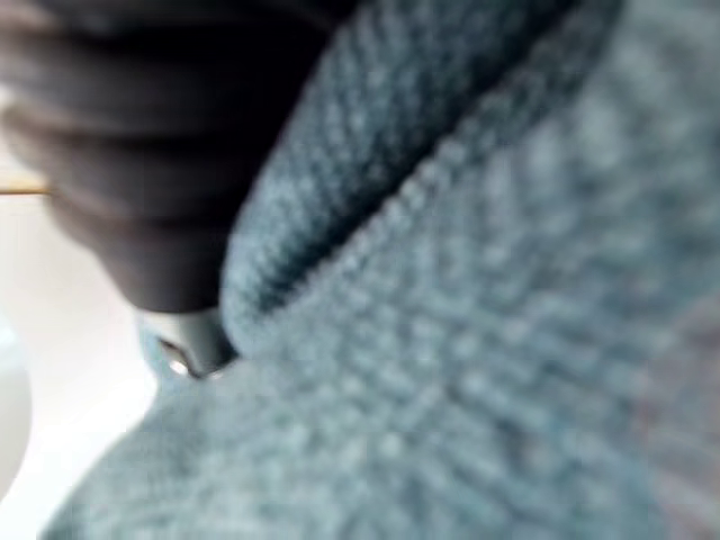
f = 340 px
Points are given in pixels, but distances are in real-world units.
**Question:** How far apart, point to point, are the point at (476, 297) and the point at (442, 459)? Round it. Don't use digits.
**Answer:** Two centimetres.

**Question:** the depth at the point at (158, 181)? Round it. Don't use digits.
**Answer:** Seven centimetres.

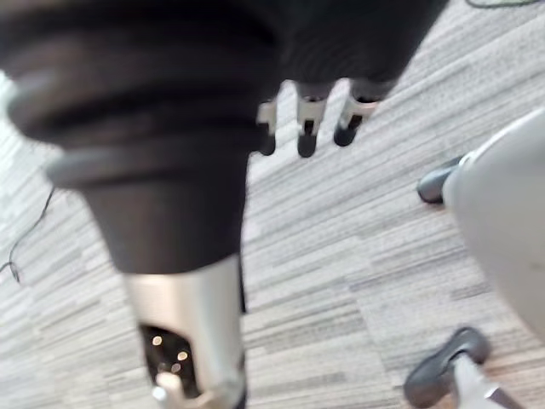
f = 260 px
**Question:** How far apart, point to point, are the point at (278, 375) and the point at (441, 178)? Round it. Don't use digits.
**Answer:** Sixty centimetres.

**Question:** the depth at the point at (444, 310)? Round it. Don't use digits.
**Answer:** Fifty centimetres.

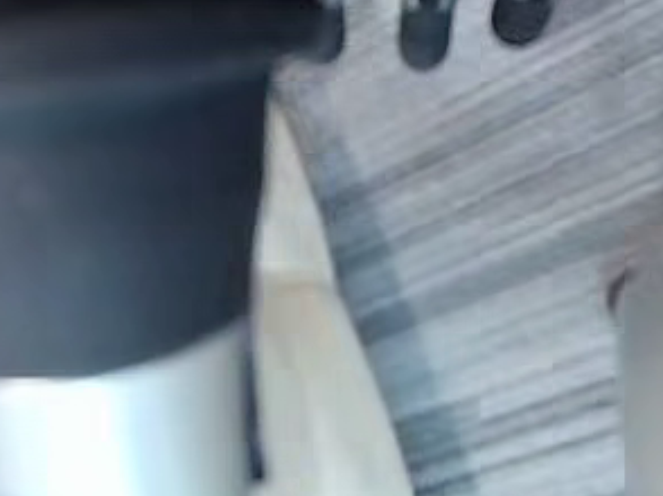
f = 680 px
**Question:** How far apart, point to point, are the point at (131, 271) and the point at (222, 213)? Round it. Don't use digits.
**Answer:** One centimetre.

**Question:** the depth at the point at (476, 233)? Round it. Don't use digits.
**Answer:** Fifty-seven centimetres.

